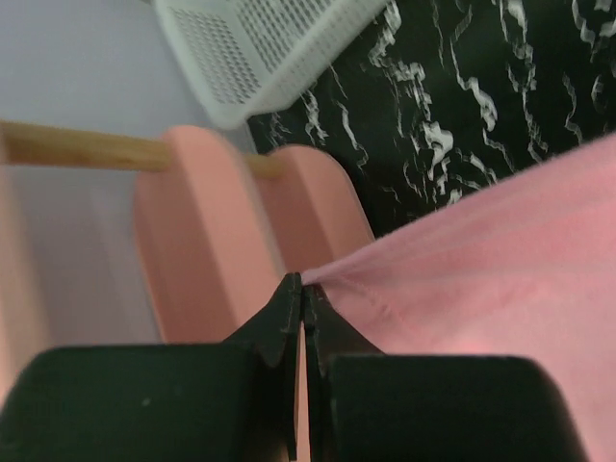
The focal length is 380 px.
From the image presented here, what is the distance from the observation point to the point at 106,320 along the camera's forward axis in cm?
35.2

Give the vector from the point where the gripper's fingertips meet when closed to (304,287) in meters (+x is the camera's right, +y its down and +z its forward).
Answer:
(0.000, -0.002, -0.026)

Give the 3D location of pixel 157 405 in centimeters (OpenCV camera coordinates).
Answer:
(-1.2, 1.4, 3.0)

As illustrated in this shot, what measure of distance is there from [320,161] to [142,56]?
11.39 inches

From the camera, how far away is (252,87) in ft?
1.649

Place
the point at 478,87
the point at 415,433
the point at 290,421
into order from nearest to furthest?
the point at 415,433, the point at 290,421, the point at 478,87

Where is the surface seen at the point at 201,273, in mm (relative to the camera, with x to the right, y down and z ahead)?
(-95, 35, 330)

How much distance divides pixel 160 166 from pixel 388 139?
0.808 feet

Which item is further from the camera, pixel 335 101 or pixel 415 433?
pixel 335 101

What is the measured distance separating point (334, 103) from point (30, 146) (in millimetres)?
321

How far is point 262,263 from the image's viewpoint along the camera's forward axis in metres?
0.301

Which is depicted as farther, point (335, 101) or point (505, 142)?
point (335, 101)

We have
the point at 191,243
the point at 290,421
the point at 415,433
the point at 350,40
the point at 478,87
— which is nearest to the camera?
the point at 415,433

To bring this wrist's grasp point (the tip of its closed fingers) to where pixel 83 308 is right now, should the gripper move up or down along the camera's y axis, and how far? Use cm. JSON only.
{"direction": "down", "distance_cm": 4.8}

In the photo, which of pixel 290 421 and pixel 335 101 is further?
pixel 335 101

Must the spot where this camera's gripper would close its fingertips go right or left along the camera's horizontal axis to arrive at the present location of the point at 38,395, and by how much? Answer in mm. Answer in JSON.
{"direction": "left", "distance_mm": 21}

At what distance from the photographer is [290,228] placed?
485 millimetres

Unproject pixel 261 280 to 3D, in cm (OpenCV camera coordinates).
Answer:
(-3.8, 3.7, 30.1)

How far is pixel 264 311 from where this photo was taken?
100mm

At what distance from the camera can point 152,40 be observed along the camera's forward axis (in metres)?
0.526

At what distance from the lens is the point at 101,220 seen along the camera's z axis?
382mm

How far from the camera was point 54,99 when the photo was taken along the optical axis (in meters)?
0.391

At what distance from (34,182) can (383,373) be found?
415 millimetres

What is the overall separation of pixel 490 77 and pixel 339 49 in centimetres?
17.4

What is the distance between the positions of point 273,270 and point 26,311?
0.167 m

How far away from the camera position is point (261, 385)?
0.045 meters

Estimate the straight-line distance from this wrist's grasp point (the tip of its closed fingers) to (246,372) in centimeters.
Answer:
11.3
